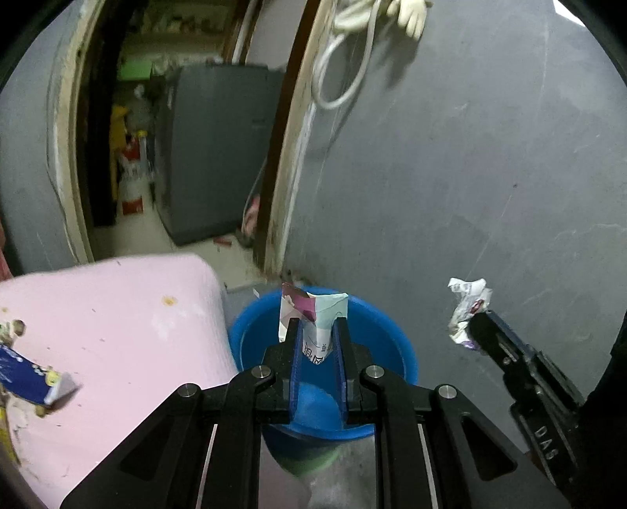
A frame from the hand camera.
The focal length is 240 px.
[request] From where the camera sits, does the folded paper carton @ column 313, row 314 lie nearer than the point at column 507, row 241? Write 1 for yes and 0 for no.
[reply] 1
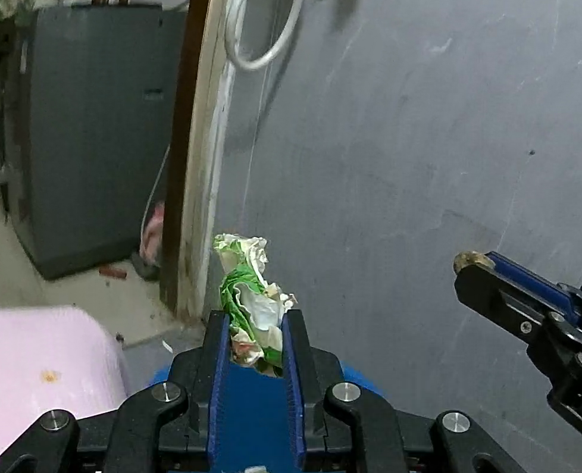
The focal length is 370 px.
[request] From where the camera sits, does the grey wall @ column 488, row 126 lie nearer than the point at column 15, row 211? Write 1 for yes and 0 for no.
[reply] 1
